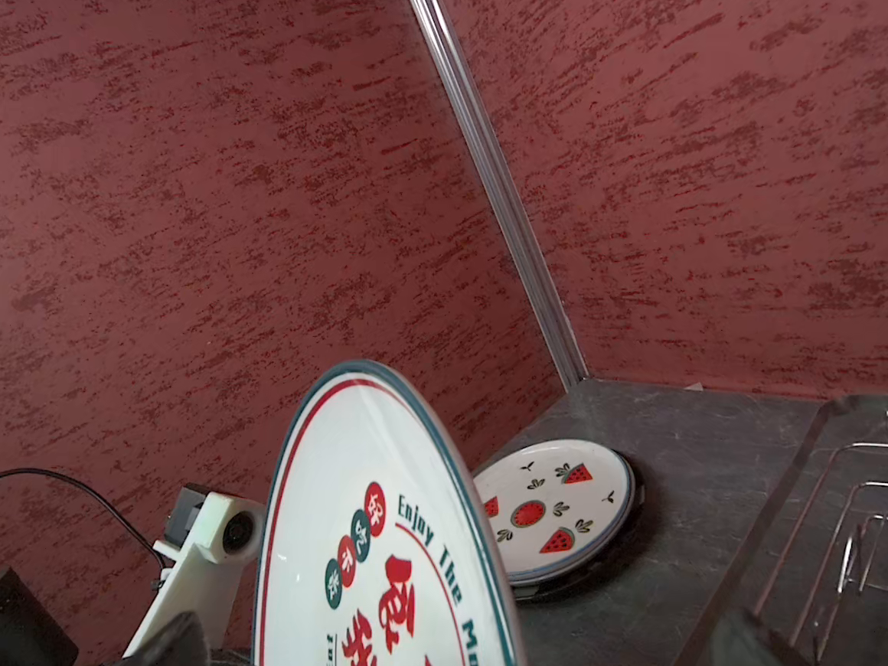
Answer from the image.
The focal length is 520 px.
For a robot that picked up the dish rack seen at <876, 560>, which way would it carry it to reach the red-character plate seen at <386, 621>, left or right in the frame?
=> left
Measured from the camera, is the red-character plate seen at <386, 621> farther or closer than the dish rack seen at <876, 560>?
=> closer
